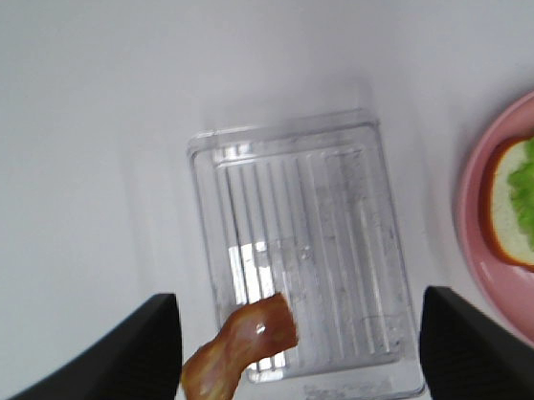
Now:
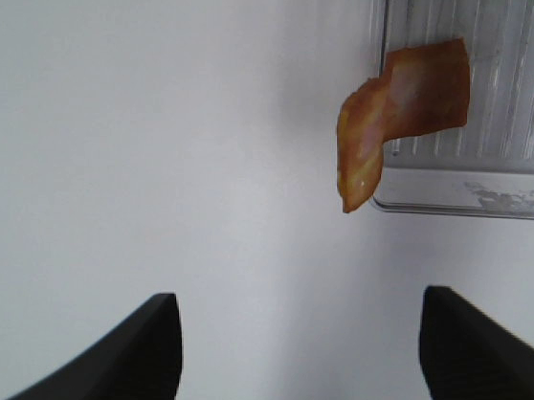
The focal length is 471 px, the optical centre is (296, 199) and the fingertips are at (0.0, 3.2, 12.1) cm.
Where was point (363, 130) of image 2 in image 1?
[202, 376]
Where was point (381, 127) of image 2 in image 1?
[220, 368]
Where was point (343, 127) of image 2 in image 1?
[184, 380]
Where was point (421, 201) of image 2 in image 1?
out of view
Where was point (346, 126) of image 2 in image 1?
[186, 379]
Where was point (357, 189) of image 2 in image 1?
out of view
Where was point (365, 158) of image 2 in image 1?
[208, 392]
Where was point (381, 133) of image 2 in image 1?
[222, 370]
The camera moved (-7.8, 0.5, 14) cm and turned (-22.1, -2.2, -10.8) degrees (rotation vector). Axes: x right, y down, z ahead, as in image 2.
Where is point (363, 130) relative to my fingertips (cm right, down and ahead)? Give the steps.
In image 1: (202, 376)
Lens distortion: small
Corrected for the turn = (202, 376) rotated by (22.1, 2.2, 10.8) degrees = (213, 170)
Shift in x = 213 - 363 = -150 px
Pixels from centre = 213 - 296 = -83 px
Depth = (focal length * move right - pixels from centre * move ahead) / shift = (471 * (-7.8) - (-83) * 14) / (-150) = (-3673.8 - (-1162)) / (-150) = -2511.8 / (-150) = 16.7 cm
Right of the camera = (x - centre x) * depth / focal length = (363 - 296) * 16.7 / 471 = 2.4 cm
Down from the camera = (y - centre y) * depth / focal length = (130 - 199) * 16.7 / 471 = -2.4 cm
From the fingertips = (right, down, depth) - fingertips = (2.4, -2.4, 16.7) - (0.0, 3.2, 12.1) = (2.4, -5.6, 4.6) cm
If I closed now, would that point be between the fingertips? no
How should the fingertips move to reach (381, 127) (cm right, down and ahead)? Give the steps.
In image 1: (220, 368)
Lens distortion: small
Corrected for the turn = (220, 368) rotated by (22.1, 2.2, 10.8) degrees = (230, 166)
Shift in x = 230 - 381 = -151 px
Pixels from centre = 230 - 296 = -66 px
Depth = (focal length * move right - pixels from centre * move ahead) / shift = (471 * (-7.8) - (-66) * 14) / (-151) = (-3673.8 - (-924)) / (-151) = -2749.8 / (-151) = 18.2 cm
Right of the camera = (x - centre x) * depth / focal length = (381 - 296) * 18.2 / 471 = 3.3 cm
Down from the camera = (y - centre y) * depth / focal length = (127 - 199) * 18.2 / 471 = -2.8 cm
From the fingertips = (right, down, depth) - fingertips = (3.3, -2.8, 18.2) - (0.0, 3.2, 12.1) = (3.3, -6.0, 6.1) cm
If I closed now, would that point be between the fingertips? no
